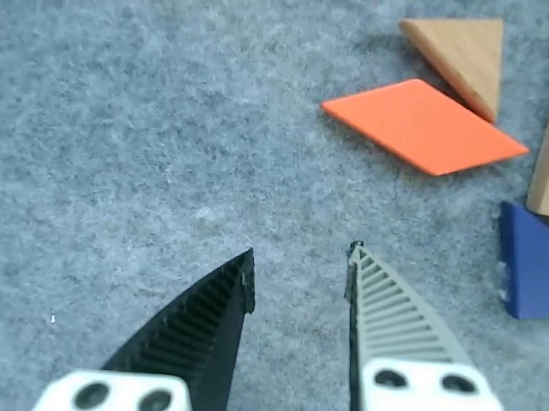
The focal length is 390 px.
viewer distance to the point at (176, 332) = 9.2 cm
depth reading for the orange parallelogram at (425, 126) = 13.5 cm
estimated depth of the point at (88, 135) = 14.8 cm
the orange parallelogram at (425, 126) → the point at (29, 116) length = 14.6 cm
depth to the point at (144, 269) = 15.7 cm
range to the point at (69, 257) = 15.7 cm
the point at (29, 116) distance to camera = 14.7 cm
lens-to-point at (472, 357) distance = 15.9 cm
